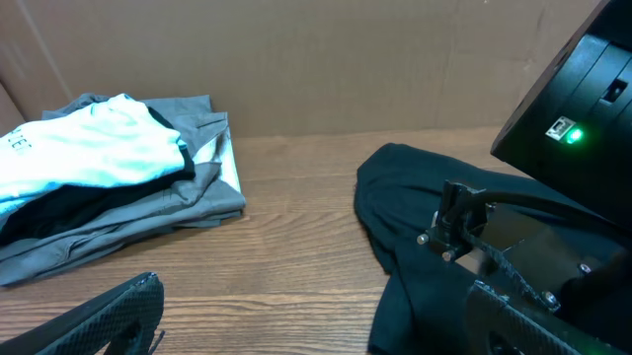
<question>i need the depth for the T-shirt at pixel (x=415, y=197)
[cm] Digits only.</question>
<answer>41.6</answer>
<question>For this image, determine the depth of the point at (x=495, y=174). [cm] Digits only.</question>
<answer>44.8</answer>
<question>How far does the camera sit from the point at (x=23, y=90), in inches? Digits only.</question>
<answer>21.8</answer>
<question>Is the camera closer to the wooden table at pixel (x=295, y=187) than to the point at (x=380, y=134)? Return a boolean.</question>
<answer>True</answer>
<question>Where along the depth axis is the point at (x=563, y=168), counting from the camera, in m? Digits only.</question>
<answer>0.107</answer>
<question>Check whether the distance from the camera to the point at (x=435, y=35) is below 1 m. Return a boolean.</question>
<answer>True</answer>
